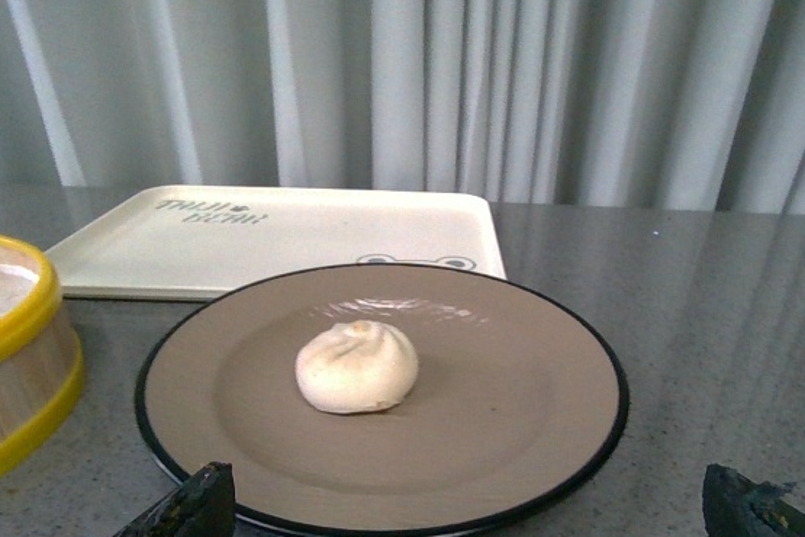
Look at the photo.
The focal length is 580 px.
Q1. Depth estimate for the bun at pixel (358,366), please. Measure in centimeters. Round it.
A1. 26

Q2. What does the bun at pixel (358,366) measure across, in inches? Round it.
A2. 2

